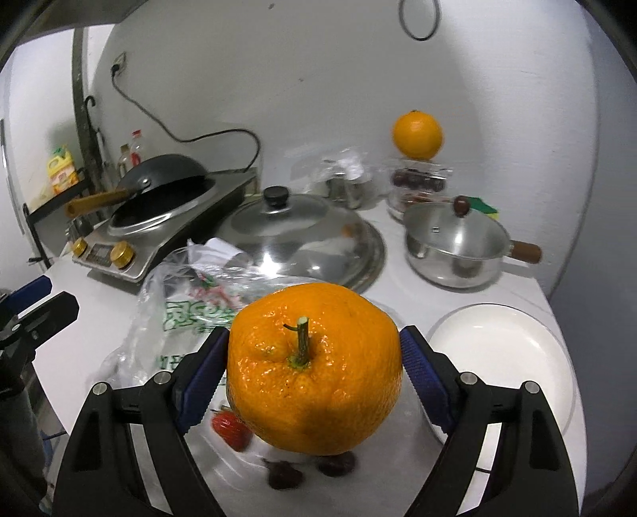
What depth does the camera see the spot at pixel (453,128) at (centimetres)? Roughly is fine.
43
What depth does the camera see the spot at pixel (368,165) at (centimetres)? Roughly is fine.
45
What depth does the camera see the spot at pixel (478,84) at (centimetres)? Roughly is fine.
35
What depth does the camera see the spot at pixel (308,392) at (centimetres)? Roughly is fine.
8
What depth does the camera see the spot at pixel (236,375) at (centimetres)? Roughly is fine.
8
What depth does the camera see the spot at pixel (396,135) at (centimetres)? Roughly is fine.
37
